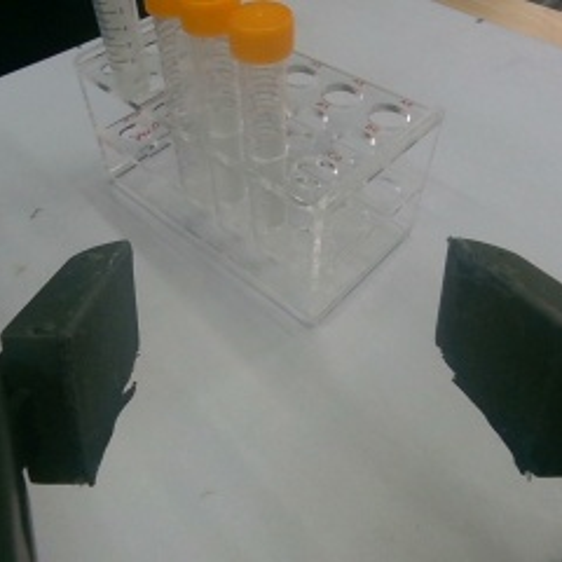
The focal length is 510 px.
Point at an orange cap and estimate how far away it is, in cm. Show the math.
Location: (268, 43)
Opposite edges: (230, 33), (293, 33)
Apparent size = 293 - 230 = 63 px
Actual size ≈ 1.9 cm
Distance = focal length * actual size / apparent size = 510 * 1.9 / 63 = 15.4 cm
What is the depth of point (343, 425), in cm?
20.1
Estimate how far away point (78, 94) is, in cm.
35.5
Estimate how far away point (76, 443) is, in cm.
7.4
